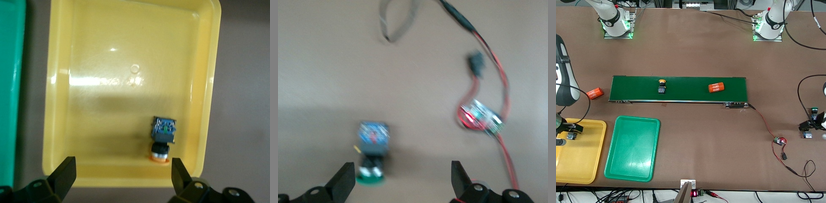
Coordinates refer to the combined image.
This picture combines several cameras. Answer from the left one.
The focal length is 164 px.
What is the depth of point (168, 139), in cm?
27.3
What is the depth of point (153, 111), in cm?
29.4
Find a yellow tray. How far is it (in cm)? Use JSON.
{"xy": [59, 126], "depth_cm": 26.0}
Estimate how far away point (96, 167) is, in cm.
28.2
